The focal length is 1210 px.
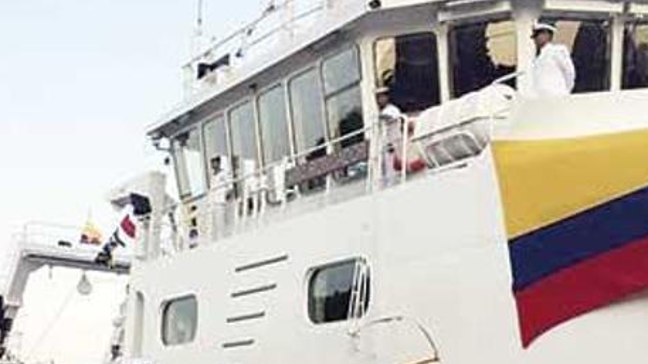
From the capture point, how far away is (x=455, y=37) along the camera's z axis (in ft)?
31.0

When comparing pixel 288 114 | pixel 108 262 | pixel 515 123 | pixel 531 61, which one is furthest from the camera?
pixel 108 262

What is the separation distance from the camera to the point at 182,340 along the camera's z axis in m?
11.4

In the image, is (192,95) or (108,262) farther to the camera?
(108,262)

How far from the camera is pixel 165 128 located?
43.7 ft

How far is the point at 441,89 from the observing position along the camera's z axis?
373 inches

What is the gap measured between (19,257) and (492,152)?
41.8 ft

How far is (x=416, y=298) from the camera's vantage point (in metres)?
8.15

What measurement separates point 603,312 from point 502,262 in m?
0.83

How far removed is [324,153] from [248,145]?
61.1 inches

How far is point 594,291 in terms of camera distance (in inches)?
264

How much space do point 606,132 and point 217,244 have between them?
4679mm

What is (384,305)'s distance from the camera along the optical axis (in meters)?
8.45

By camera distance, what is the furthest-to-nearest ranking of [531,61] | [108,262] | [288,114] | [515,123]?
[108,262]
[288,114]
[531,61]
[515,123]

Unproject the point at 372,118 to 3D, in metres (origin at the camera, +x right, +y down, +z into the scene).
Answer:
(0.38, -0.51, 9.71)

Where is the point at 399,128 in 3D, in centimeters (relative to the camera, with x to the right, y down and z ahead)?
(55, -39, 896)

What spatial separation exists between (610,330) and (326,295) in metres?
2.94

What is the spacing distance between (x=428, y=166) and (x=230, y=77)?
372 cm

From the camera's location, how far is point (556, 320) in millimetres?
6962

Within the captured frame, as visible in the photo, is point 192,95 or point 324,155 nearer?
point 324,155

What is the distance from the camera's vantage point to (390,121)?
9.07m

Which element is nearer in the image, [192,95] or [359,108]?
[359,108]

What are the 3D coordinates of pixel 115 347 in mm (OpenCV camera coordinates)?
(-2614, 2082, 14934)
